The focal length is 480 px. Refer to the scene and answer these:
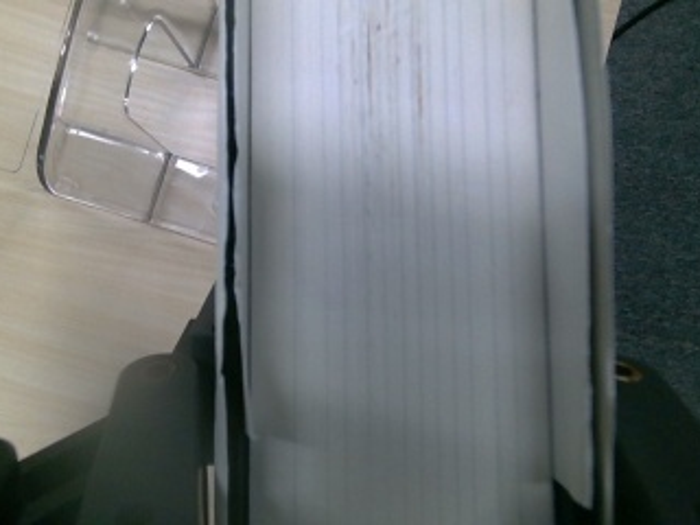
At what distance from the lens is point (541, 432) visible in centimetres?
6.6

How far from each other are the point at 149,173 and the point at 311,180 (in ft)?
0.86

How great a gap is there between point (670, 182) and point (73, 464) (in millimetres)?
1153

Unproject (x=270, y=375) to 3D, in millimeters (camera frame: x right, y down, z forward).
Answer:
(-11, 16, 67)

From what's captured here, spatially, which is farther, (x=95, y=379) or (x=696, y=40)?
(x=696, y=40)

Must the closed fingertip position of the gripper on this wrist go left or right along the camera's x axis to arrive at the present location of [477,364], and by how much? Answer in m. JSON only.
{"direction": "right", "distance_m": 0.017}

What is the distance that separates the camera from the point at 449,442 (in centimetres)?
6.6

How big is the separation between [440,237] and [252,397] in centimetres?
3.5

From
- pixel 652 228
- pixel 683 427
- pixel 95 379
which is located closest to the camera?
pixel 683 427

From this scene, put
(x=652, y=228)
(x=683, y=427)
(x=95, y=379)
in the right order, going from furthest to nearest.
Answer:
1. (x=652, y=228)
2. (x=95, y=379)
3. (x=683, y=427)

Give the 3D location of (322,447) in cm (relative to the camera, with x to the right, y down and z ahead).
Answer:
(-0.4, 2.6, 6.7)

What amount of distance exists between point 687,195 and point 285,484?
1.15 metres

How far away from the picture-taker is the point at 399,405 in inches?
2.61

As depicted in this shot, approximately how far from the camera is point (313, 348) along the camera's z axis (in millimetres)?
67

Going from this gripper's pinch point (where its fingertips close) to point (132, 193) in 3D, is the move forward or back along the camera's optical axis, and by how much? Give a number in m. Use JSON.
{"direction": "forward", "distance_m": 0.180}

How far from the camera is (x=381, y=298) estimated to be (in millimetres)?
66

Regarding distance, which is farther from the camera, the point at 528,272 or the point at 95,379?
the point at 95,379

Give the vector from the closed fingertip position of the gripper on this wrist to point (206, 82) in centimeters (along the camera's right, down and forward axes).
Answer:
(-9.1, -12.0, 18.0)

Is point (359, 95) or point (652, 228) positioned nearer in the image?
point (359, 95)

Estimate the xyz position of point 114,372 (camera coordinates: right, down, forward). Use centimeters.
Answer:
(-15.1, 7.1, 29.3)

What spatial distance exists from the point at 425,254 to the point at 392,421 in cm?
2.3

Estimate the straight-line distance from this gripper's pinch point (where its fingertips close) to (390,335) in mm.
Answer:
47

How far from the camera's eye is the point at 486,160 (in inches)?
2.61

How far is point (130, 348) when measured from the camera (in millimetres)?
294

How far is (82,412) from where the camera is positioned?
293mm

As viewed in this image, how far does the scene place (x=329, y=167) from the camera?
2.62 inches
